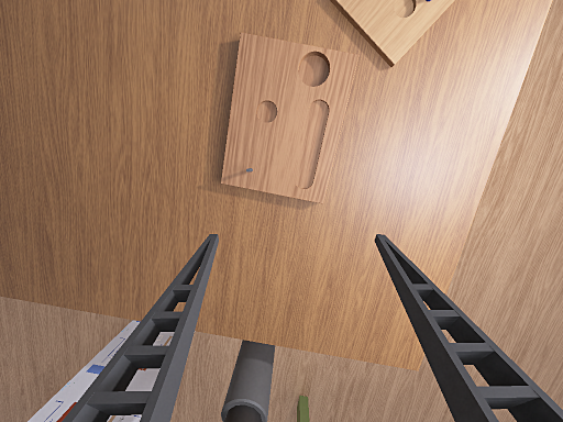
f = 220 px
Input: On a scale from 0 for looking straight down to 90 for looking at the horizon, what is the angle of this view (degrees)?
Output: roughly 13 degrees
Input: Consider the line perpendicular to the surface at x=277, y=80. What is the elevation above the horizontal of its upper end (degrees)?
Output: roughly 90 degrees
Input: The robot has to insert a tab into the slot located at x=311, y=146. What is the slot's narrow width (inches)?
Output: roughly 1 inch
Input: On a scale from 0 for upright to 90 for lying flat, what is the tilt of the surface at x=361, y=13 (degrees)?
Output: roughly 90 degrees
